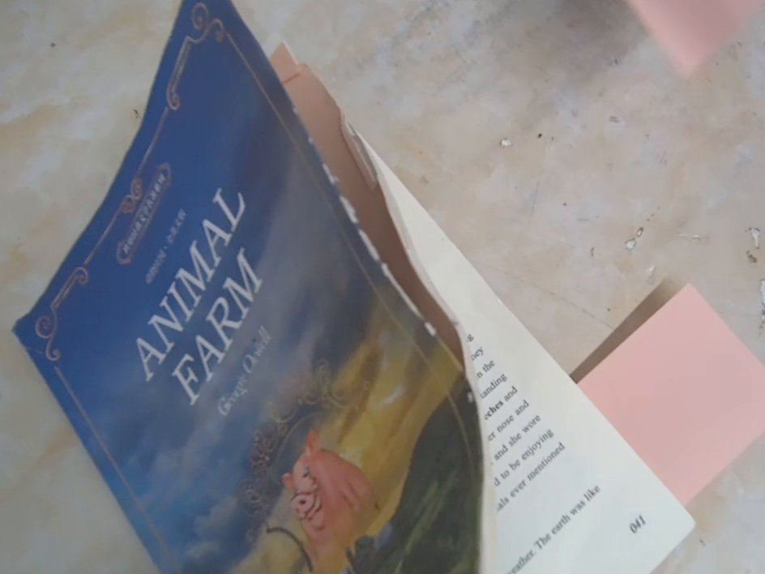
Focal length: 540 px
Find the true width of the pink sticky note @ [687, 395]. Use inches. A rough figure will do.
2 inches
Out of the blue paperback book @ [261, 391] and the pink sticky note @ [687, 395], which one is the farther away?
the pink sticky note
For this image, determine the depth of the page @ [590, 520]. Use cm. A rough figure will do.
18 centimeters
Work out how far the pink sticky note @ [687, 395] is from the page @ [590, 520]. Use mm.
51 millimeters
